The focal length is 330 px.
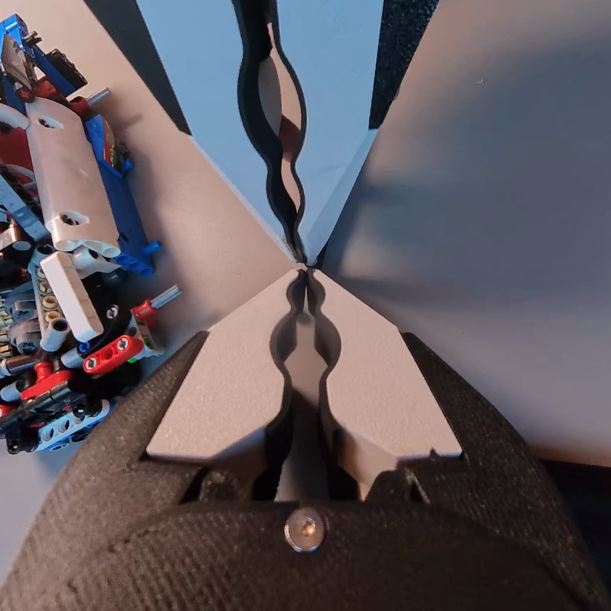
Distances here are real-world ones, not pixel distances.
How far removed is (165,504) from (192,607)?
1.8 cm

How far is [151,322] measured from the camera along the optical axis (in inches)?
6.54

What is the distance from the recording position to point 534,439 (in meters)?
0.119

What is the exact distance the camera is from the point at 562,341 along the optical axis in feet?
0.412

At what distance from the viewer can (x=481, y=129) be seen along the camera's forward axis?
0.157 metres

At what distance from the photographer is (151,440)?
6.7cm

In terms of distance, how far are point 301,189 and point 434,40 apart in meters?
0.142

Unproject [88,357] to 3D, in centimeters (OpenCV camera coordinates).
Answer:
(-9.2, 2.2, 14.1)

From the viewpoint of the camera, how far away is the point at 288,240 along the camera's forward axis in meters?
0.131

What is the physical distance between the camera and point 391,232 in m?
0.154

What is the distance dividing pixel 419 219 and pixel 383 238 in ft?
0.061

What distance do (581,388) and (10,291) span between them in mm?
246

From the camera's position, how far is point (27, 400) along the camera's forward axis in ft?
0.436

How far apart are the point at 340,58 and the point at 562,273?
0.117m

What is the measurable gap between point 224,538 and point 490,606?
37 mm

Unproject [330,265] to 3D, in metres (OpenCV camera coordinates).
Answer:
(0.012, -0.019, 0.157)

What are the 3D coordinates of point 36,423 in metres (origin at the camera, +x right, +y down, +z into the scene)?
(-0.112, 0.049, 0.140)

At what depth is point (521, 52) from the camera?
163 millimetres
